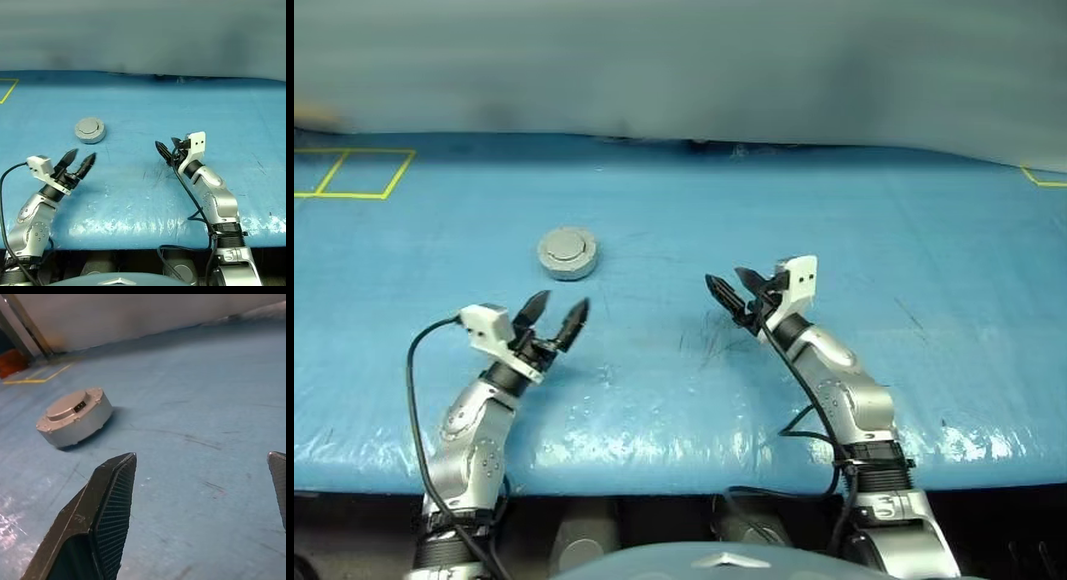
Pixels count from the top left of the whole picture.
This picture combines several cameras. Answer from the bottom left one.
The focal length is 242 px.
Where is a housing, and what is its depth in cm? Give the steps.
Pixel: (74, 418)
Opposite edges: (43, 436), (106, 398)
Size in the image = √((106 - 43)² + (436 - 398)²) = 74 px
Physical size ≈ 9.0 cm
Distance = focal length × physical size / size in the image = 242 × 9.0 / 74 = 29.4 cm
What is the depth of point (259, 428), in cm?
21.2
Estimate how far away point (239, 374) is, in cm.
30.4
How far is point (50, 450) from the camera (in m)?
0.32
